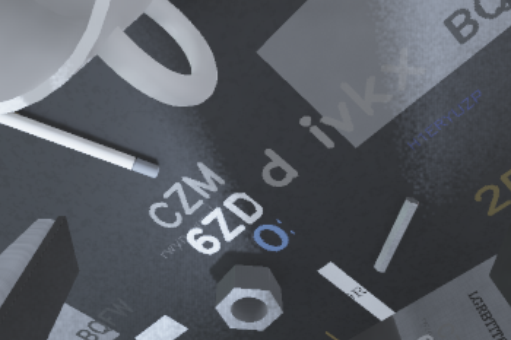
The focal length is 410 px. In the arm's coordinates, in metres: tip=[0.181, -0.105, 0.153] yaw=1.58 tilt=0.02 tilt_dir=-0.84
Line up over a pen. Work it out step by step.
Pen: pixel (76, 143)
Where the gripper would land: (264, 61)
Error right in the image ≈ -0.101 m
Error up in the image ≈ -0.045 m
Image right, in the arm's axes = (cos(yaw), sin(yaw)) = (cos(1.58), sin(1.58)) = (-0.009, 1.000)
Image up, in the arm's axes = (-sin(yaw), cos(yaw)) = (-1.000, -0.009)
Move = error right × image right + error up × image up = -0.101 × (-0.009, 1.000) + (-0.045) × (-1.000, -0.009) = (0.046, -0.101) m
New position = tip + move = (0.181, -0.105) + (0.046, -0.101) = (0.227, -0.206) m
Distance to move = √(0.046² + (-0.101)²) = 0.111 m
Lined up before moving (within 0.02 m)? 0.111 ≥ 0.02, so no
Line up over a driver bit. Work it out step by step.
Driver bit: pixel (396, 234)
Where the gripper would land: (264, 61)
Error right in the image ≈ 0.084 m
Error up in the image ≈ -0.105 m
Image right, in the arm's axes = (cos(yaw), sin(yaw)) = (cos(1.58), sin(1.58)) = (-0.009, 1.000)
Image up, in the arm's axes = (-sin(yaw), cos(yaw)) = (-1.000, -0.009)
Move = error right × image right + error up × image up = 0.084 × (-0.009, 1.000) + (-0.105) × (-1.000, -0.009) = (0.104, 0.085) m
New position = tip + move = (0.181, -0.105) + (0.104, 0.085) = (0.285, -0.020) m
Distance to move = √(0.104² + 0.085²) = 0.134 m
Lined up before moving (within 0.02 m)? 0.134 ≥ 0.02, so no
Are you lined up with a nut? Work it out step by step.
Nut: pixel (248, 308)
Where the gripper would land: (264, 61)
Error right in the image ≈ -0.005 m
Error up in the image ≈ -0.171 m
Image right, in the arm's axes = (cos(yaw), sin(yaw)) = (cos(1.58), sin(1.58)) = (-0.009, 1.000)
Image up, in the arm's axes = (-sin(yaw), cos(yaw)) = (-1.000, -0.009)
Move = error right × image right + error up × image up = -0.005 × (-0.009, 1.000) + (-0.171) × (-1.000, -0.009) = (0.171, -0.003) m
New position = tip + move = (0.181, -0.105) + (0.171, -0.003) = (0.352, -0.108) m
Distance to move = √(0.171² + (-0.003)²) = 0.171 m
Lined up (within 0.02 m)? 0.171 ≥ 0.02, so no
